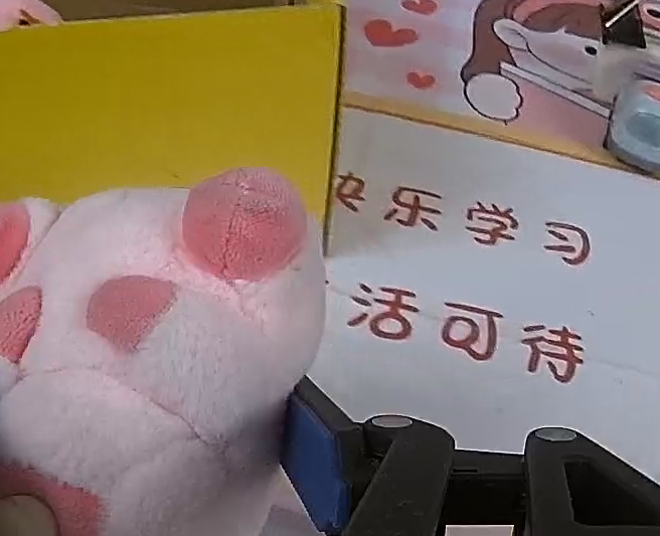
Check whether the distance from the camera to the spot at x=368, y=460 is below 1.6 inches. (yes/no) No
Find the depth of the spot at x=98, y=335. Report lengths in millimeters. 114 millimeters
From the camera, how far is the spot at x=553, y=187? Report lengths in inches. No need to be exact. 14 inches
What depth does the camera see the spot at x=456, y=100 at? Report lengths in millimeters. 406 millimeters
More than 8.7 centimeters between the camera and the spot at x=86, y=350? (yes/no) Yes
